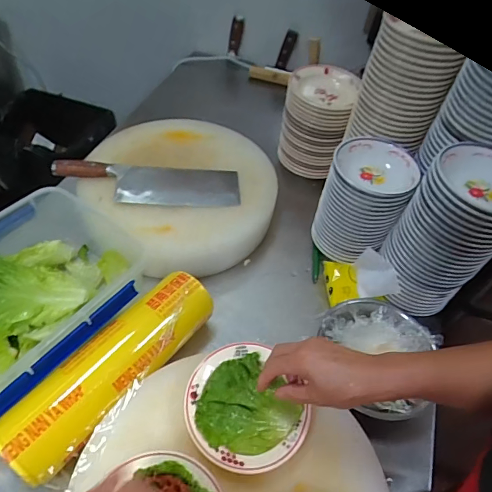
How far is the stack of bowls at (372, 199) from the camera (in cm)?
76.4
